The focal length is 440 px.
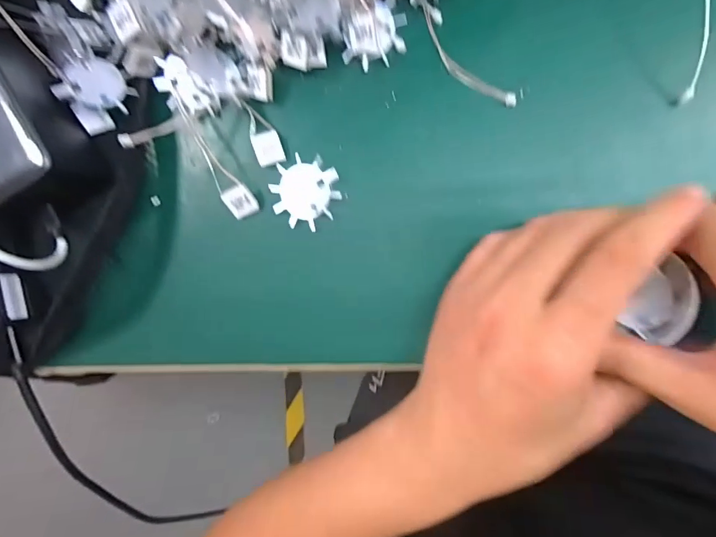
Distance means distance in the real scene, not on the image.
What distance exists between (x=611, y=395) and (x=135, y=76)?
0.977 feet

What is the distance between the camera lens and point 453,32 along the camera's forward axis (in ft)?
0.841

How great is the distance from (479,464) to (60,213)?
26.7 centimetres

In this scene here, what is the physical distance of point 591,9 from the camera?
24.0 cm

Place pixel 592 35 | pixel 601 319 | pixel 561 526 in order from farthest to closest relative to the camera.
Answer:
1. pixel 561 526
2. pixel 592 35
3. pixel 601 319

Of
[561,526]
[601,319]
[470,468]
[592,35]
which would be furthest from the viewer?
[561,526]

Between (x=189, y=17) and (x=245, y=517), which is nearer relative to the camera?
(x=189, y=17)

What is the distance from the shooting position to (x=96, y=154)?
0.912 feet

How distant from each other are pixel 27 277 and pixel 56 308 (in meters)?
0.037

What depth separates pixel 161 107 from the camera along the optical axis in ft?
0.867

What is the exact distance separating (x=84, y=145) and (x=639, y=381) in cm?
31.9

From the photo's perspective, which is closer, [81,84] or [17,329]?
[81,84]

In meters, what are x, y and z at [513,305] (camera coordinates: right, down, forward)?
(0.065, 0.015, 0.176)

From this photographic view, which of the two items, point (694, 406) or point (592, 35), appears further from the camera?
point (592, 35)

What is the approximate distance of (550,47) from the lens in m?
0.261

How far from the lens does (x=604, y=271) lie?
0.155 meters

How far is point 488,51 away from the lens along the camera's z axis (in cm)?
26.6

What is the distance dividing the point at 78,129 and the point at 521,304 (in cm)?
27.0

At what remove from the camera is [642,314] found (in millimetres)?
196

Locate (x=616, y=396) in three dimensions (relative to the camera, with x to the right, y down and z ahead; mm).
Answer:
(117, 58, 187)

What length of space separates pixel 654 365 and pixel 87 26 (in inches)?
13.67

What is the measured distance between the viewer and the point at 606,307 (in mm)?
155

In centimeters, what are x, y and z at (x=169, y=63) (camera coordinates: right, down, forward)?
(-10.6, -11.7, 25.8)
